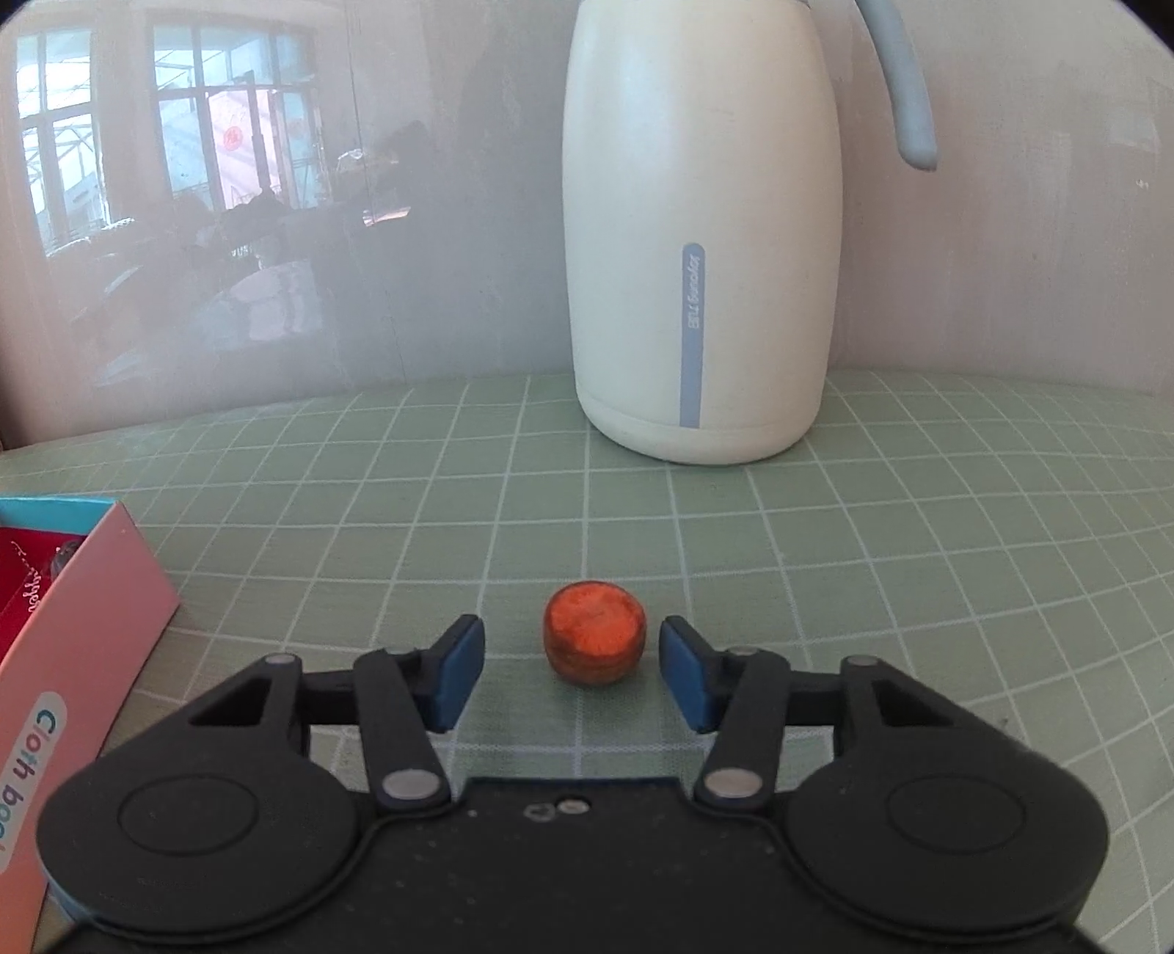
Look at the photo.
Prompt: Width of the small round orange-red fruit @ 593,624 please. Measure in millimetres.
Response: 28 millimetres

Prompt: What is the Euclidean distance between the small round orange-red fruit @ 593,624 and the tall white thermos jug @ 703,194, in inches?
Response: 6.0 inches

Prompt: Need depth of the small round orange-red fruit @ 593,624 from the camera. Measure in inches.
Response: 5.7 inches

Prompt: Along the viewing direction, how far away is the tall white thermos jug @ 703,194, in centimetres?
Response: 17.2 centimetres

